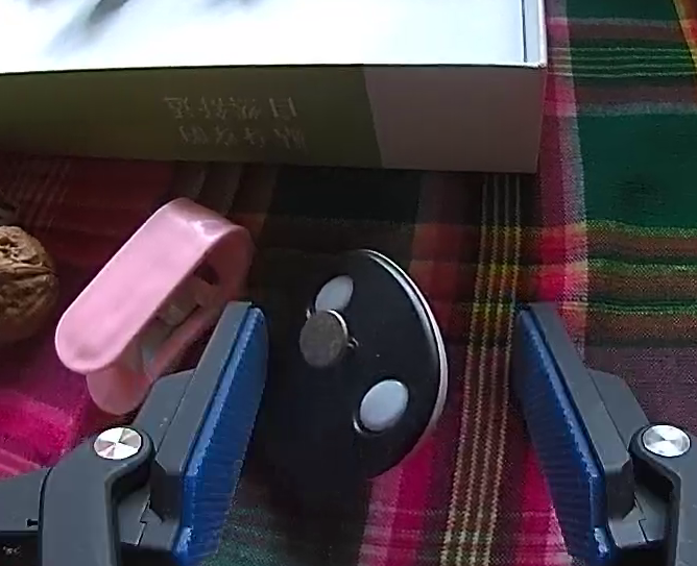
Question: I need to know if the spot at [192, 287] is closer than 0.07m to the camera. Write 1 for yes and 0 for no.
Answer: 0

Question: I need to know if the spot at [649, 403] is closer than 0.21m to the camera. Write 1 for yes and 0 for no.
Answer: 1

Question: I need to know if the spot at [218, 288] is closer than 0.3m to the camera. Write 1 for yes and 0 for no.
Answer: 1

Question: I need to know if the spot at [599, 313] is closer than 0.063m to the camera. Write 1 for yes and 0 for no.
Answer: 0

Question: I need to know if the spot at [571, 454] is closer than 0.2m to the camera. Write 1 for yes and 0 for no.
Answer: 1

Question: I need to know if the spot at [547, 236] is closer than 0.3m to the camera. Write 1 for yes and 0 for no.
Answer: 1

